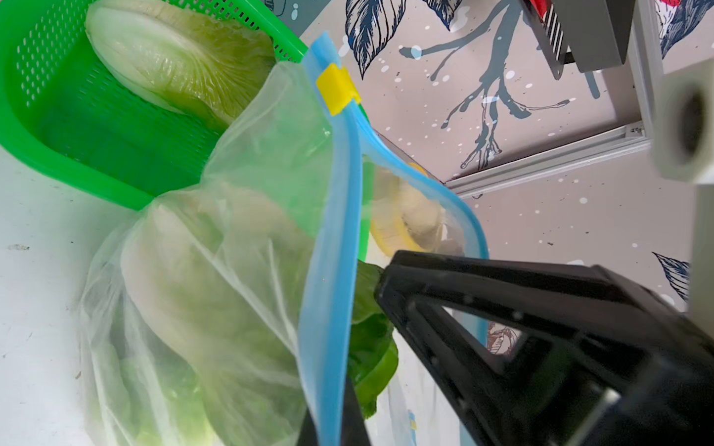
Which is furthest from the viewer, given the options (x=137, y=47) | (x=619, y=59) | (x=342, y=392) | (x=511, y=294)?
(x=619, y=59)

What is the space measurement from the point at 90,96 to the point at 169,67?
0.085 meters

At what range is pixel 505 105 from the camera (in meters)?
0.700

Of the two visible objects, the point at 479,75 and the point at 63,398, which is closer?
the point at 63,398

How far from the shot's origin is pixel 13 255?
0.238 m

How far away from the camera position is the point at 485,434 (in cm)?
11.7

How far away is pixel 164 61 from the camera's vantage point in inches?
11.15

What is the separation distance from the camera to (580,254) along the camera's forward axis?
2.373ft

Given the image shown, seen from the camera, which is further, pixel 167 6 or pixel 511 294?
pixel 167 6

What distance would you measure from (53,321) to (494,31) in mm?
659

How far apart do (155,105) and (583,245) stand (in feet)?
2.602

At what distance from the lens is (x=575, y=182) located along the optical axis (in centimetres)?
76.2

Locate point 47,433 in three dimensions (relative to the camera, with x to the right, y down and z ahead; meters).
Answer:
(-0.235, 0.149, 0.240)

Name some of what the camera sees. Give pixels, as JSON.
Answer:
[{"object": "yellow slider", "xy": [337, 88]}]

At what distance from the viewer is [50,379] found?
0.245 meters

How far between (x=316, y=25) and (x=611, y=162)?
64.7 centimetres

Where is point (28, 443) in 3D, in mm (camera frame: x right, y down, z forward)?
(-241, 151, 232)

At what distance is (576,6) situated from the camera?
30.1 centimetres
